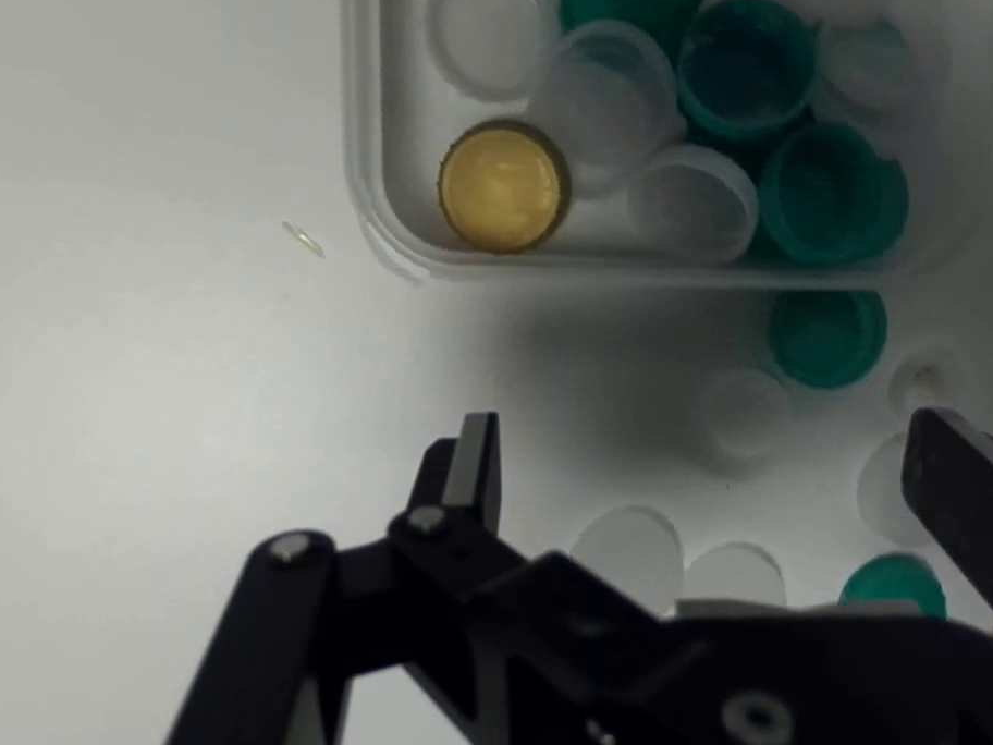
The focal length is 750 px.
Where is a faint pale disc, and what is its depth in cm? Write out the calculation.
Location: (625, 550)
Edge pixels: (595, 521), (681, 582)
Size in the image = √((681 - 595)² + (582 - 521)²) = 105 px
True size ≈ 3.9 cm
Depth = focal length · true size / size in the image = 750 · 3.9 / 105 = 27.9 cm
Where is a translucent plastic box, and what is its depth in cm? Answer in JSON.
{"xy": [407, 114], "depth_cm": 22.7}
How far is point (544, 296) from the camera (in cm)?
24.4
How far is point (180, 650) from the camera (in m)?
0.238
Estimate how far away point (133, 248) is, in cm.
21.9
